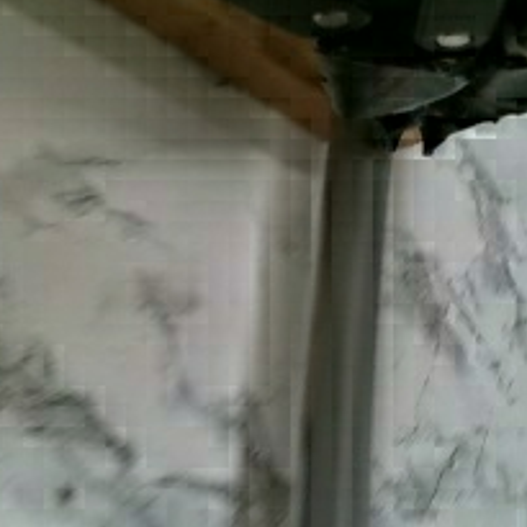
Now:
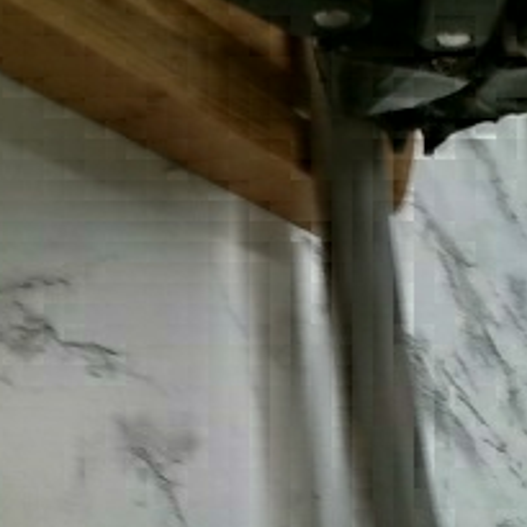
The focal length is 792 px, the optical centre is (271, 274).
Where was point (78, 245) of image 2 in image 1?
[131, 136]
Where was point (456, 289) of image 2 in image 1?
[482, 219]
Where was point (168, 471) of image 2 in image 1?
[173, 319]
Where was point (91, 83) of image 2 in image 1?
[158, 9]
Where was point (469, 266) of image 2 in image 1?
[502, 201]
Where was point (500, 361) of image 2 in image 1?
[513, 290]
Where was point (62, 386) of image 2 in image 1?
[101, 241]
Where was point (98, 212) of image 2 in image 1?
[153, 112]
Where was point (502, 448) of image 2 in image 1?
[495, 365]
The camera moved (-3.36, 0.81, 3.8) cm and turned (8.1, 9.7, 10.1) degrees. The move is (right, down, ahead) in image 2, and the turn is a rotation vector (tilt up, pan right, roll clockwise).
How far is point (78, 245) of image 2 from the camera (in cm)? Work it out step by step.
Same point in image 1: (131, 136)
Lens distortion: small
Without the rotation = (131, 136) rotated by (-8.1, -9.7, -10.1) degrees = (-23, 285)
Parallax in x = -23 - 78 = -101 px
Pixels from centre = -23 - 271 = -294 px
Depth = (focal length · move right - pixels from centre · move ahead) / parallax = (792 · (-3.36) - (-294) · 3.8) / (-101) = (-2661.12 - (-1117.2)) / (-101) = -1543.92 / (-101) = 15.3 cm
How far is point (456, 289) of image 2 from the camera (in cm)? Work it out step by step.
Same point in image 1: (482, 219)
Lens distortion: small
Without the rotation = (482, 219) rotated by (-8.1, -9.7, -10.1) degrees = (341, 307)
Parallax in x = 341 - 456 = -115 px
Pixels from centre = 341 - 271 = 70 px
Depth = (focal length · move right - pixels from centre · move ahead) / parallax = (792 · (-3.36) - 70 · 3.8) / (-115) = (-2661.12 - 266) / (-115) = -2927.12 / (-115) = 25.5 cm
